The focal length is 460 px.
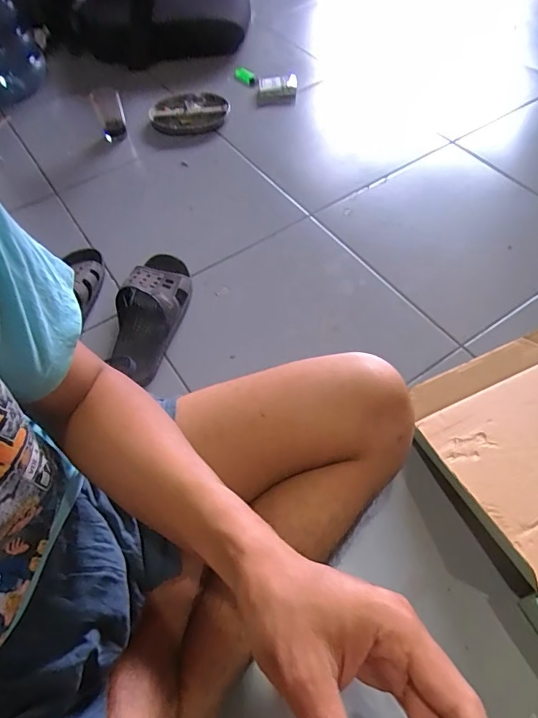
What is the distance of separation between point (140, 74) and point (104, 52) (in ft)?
0.47

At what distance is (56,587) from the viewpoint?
0.41 meters

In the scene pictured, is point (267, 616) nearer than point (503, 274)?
Yes

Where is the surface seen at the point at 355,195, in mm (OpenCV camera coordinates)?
(181, -343, 955)

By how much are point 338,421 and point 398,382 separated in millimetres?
72

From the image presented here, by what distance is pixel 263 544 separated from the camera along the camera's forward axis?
10.45 inches

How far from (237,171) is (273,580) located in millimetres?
944

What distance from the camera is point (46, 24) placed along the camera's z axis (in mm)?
1302

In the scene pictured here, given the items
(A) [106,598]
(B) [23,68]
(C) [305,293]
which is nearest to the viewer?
(A) [106,598]

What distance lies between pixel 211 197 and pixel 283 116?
327 millimetres

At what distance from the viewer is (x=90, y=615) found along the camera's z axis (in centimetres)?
40.8

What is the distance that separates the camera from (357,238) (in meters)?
0.91

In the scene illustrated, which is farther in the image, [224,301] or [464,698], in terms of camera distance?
[224,301]

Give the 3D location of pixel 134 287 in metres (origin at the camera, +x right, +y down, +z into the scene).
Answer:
(-0.219, -0.117, 0.744)

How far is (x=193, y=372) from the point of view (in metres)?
0.75

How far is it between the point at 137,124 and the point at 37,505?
3.376ft

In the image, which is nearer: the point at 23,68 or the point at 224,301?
the point at 224,301

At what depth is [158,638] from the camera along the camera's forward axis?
47.0 cm

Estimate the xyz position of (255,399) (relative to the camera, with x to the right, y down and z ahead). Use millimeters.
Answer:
(-14, 43, 482)

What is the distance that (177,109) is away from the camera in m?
1.12

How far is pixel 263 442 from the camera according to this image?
467 mm

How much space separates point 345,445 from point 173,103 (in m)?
1.04

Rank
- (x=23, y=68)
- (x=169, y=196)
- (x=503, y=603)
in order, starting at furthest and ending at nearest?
(x=23, y=68) > (x=169, y=196) > (x=503, y=603)
